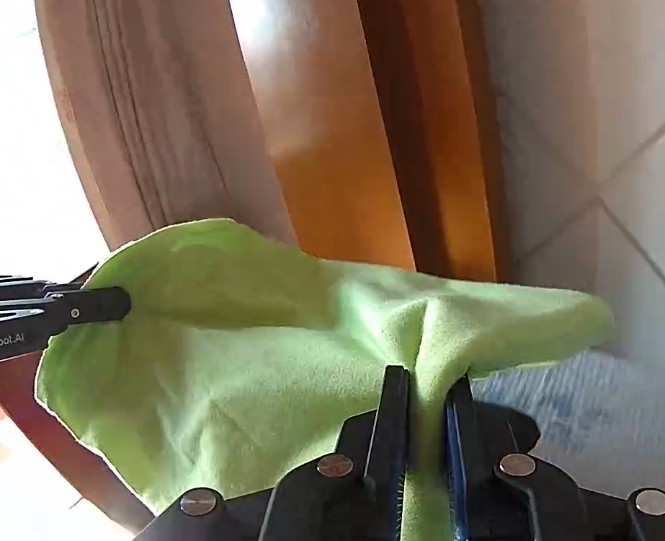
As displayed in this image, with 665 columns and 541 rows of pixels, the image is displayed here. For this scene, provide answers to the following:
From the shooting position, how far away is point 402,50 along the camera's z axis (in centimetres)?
51.7

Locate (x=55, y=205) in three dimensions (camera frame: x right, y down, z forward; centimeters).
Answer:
(-87.5, -18.8, 117.2)

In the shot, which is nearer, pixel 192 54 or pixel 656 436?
pixel 656 436

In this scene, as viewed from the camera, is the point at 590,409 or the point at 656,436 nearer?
the point at 656,436

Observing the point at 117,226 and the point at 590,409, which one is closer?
the point at 590,409

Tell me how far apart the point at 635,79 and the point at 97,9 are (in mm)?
1307

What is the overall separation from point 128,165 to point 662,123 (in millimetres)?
1274

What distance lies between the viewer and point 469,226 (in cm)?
60.6

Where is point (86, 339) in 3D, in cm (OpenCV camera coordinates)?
(-14.3, 3.9, 22.4)

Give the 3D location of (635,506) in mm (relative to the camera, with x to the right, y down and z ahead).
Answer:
(49, 41, 54)

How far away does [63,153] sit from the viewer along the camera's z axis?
3.748 ft

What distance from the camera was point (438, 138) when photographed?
1.838 ft

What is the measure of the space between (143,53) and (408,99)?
3.204ft

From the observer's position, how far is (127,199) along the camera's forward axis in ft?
3.90

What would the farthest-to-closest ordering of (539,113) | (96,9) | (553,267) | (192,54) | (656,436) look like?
(192,54) → (96,9) → (553,267) → (539,113) → (656,436)

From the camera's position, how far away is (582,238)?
0.59 meters

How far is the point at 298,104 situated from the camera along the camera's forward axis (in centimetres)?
64.5

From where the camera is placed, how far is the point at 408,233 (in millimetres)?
640

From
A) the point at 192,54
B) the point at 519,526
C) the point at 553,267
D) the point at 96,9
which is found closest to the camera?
the point at 519,526

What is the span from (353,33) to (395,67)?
76mm

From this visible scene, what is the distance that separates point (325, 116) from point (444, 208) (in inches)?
8.67

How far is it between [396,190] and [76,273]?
1.10m

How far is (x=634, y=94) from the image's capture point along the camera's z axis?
42.8cm
